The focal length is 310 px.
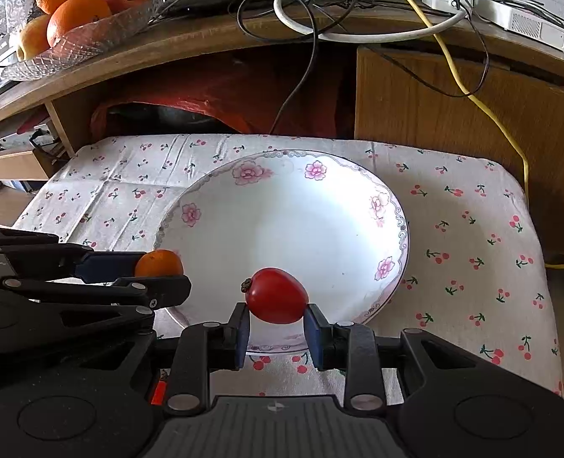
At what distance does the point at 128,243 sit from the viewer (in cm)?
26.4

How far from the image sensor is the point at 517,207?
22.9 cm

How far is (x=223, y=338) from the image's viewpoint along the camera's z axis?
0.331 feet

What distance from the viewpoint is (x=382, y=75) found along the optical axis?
25.7cm

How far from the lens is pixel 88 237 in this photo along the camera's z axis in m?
0.27

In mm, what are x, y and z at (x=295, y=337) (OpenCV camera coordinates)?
(8, 63, 175)

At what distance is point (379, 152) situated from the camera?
0.29m

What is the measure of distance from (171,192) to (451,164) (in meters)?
0.28

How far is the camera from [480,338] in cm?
16.9

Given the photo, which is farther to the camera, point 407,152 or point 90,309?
point 407,152

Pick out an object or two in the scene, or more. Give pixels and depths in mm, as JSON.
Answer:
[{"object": "wooden shelf", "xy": [200, 36], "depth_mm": 245}, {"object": "tomato", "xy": [276, 295], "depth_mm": 141}]

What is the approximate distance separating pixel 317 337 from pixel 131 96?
1.398 ft

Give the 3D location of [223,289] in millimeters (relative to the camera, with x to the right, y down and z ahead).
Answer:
(-42, 43, 217)

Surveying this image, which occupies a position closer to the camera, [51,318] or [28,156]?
[51,318]

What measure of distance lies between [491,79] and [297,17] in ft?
0.62

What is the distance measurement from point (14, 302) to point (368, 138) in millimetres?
321

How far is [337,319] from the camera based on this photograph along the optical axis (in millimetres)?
181
